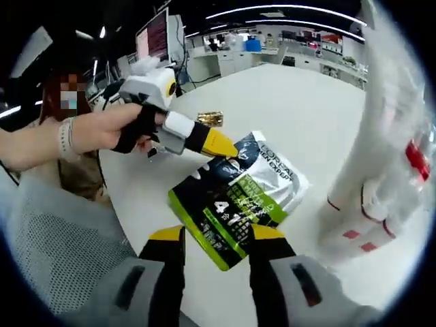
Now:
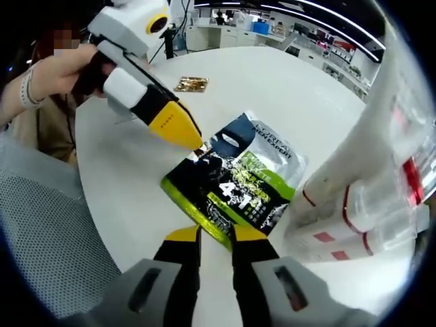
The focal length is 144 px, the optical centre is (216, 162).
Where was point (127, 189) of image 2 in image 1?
[169, 225]
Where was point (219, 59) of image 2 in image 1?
[227, 89]
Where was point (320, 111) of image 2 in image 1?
[329, 118]
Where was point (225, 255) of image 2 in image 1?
hidden
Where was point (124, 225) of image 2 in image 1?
hidden
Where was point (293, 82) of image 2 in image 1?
[298, 95]
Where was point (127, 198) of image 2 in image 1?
hidden
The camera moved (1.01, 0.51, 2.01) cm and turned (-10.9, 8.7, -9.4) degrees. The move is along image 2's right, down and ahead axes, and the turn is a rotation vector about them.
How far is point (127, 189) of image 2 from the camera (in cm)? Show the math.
In image 1: (169, 225)
Lens distortion: too large to triangulate
Depth ≈ 13.8 cm
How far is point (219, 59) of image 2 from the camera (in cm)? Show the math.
In image 1: (227, 89)
Lens distortion: too large to triangulate
Depth ≈ 38.7 cm
